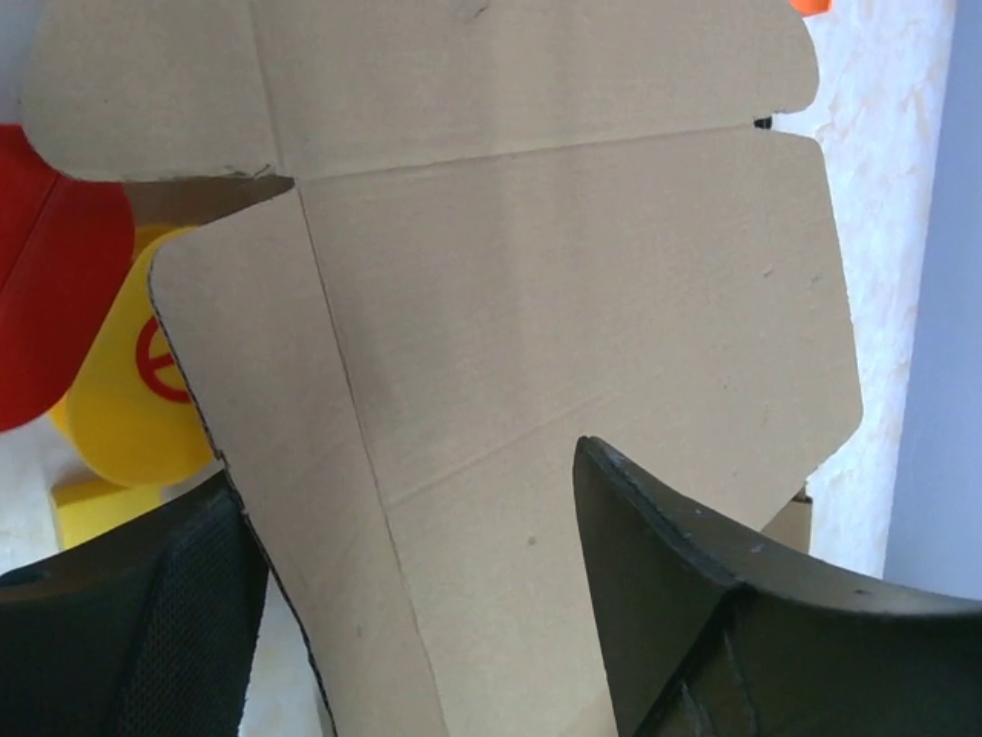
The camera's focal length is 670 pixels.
Relative to my gripper, is the yellow block near (97, 505) on the left or the right?
A: right
B: left
=> B
How much does the wrist need to advance for the fingertips to be even with the paper box near (536, 272)?
A: 1 in
B: 3 in
=> B
Is the paper box near (536, 272) leftwards compared to the claw?
A: No
B: Yes
=> A
How far is the yellow block near (97, 505) from me, looking through this camera?
A: 3 in
B: 7 in
C: 4 in
D: 2 in
=> B
